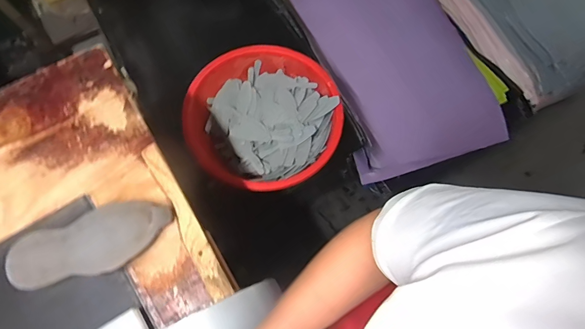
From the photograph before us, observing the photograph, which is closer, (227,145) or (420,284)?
(420,284)

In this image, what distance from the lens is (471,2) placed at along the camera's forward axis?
4.728 ft

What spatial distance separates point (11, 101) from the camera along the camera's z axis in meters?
0.604

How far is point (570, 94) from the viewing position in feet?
4.384

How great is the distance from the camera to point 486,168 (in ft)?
5.174

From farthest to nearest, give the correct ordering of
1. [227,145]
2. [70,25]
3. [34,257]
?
[70,25], [227,145], [34,257]

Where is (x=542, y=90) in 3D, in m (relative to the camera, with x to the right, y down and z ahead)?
(0.884, -0.263, 1.314)

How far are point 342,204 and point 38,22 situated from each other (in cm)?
138.0

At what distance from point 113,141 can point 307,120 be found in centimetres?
51.7

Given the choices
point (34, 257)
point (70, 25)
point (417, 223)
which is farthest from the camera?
point (70, 25)

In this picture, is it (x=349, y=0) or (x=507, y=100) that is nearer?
(x=507, y=100)

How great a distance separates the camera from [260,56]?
103.9cm

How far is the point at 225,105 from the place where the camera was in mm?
1034

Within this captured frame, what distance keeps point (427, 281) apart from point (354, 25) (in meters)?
1.505

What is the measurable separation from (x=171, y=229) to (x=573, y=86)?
1.402 metres

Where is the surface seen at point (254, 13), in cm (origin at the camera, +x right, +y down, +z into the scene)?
(-12.4, -49.1, 121.1)

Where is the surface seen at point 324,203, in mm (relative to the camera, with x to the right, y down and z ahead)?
(120, 147, 1418)

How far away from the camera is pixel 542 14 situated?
1214 millimetres

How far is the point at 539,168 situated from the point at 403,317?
1.653m

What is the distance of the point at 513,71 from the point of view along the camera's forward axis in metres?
1.388

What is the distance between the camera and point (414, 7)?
143.3cm

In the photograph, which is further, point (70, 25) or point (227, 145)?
point (70, 25)

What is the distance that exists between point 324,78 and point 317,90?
41mm
